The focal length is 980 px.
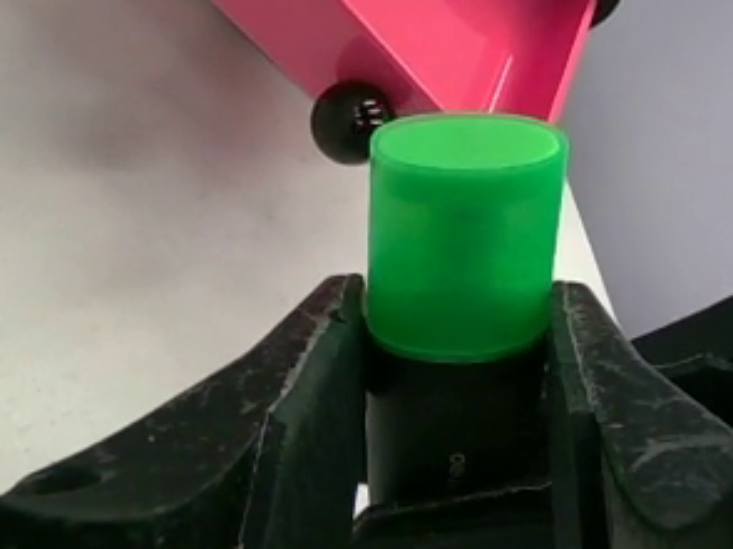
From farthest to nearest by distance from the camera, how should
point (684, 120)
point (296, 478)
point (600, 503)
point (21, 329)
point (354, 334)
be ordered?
point (684, 120) > point (21, 329) > point (354, 334) > point (296, 478) > point (600, 503)

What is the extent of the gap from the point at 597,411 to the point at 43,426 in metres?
0.298

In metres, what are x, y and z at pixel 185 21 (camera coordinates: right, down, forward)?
(-0.085, -0.121, 0.470)

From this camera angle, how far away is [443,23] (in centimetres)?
41.7

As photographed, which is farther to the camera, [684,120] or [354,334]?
[684,120]

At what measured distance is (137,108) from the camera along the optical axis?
432 millimetres

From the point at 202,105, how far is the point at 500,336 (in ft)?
1.155

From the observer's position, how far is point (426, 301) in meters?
0.133

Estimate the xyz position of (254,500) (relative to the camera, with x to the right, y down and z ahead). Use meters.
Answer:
(-0.008, 0.017, 0.079)

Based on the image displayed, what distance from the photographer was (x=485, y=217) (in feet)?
0.408

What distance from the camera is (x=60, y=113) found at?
0.400 meters

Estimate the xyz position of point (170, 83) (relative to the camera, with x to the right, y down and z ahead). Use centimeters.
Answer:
(-8.8, -8.7, 45.1)

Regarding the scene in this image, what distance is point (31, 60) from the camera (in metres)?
0.395

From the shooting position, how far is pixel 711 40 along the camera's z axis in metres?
0.742

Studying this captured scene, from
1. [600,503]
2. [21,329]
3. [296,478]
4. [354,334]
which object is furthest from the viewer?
[21,329]

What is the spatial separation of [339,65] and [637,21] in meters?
0.508

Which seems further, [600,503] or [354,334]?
[354,334]

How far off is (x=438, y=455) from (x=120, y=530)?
0.103 metres

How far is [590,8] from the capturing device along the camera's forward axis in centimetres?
44.2

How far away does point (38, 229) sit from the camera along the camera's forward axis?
0.377 metres

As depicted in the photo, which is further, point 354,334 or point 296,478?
point 354,334

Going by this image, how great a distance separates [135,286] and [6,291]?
5.5cm
